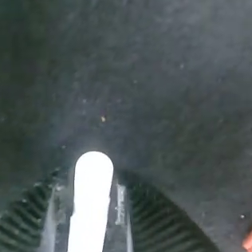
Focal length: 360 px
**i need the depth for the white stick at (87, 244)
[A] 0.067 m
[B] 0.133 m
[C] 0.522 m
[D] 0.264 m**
[B] 0.133 m

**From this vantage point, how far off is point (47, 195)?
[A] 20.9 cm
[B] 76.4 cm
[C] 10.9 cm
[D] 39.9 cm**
[C] 10.9 cm

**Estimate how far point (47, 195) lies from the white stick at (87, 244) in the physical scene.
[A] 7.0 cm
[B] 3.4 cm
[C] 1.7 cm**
[B] 3.4 cm

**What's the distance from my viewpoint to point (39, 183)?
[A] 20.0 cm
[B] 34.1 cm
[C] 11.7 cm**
[C] 11.7 cm

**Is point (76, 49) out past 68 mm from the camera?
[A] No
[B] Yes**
[B] Yes

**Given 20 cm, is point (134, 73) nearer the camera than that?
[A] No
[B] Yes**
[B] Yes

